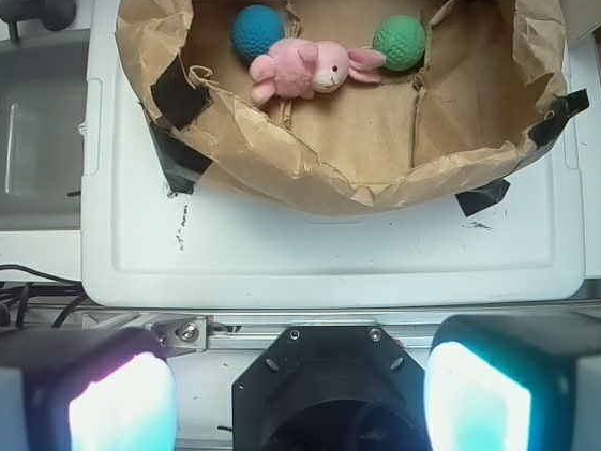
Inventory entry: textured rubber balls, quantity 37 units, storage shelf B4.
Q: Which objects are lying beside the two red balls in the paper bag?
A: The two balls are not red; one is blue and the other is green, and a pink plush toy lies between them.
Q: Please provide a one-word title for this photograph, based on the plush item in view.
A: Bunny
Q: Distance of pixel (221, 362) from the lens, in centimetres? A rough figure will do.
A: 27 cm
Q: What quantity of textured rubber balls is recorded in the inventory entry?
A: The inventory entry records a quantity of 37 units.
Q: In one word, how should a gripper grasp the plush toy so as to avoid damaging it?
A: Gently
